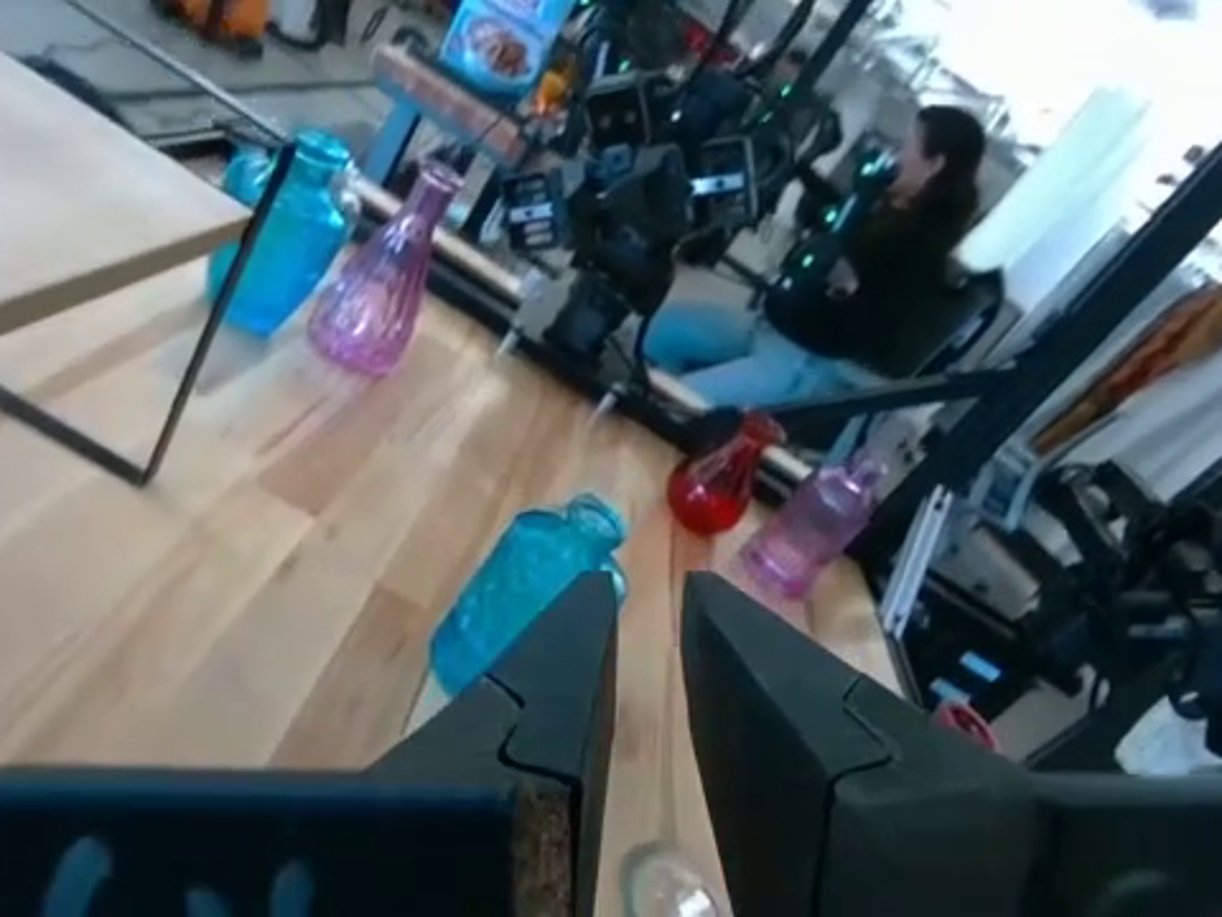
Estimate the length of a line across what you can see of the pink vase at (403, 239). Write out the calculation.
True size ≈ 14.9 cm
Edge pixels: (342, 362), (441, 164)
Size in pixels = sqrt((441 - 342)^2 + (362 - 164)^2) = 221 px
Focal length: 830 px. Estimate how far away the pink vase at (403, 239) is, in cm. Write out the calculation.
Depth = focal length * true size / size in pixels = 830 * 14.9 / 221 = 56.0 cm
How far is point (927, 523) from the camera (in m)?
0.792
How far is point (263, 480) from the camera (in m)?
0.436
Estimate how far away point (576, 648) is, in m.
0.080
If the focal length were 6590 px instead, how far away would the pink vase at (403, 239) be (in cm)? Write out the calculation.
Depth = focal length * true size / size in pixels = 6590 * 14.9 / 221 = 444.3 cm
